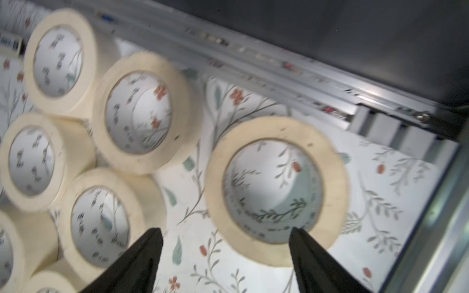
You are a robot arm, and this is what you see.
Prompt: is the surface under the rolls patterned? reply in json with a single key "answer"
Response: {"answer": "yes"}

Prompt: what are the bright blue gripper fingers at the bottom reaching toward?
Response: the fingers are black, not blue, and they're by a tape roll

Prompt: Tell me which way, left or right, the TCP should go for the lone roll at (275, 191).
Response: Right

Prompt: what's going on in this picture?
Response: several rolls of cream-colored tape sit on a white surface with a leafy floral print, with dark gripper fingers at the bottom edge and a metal rail along the top.

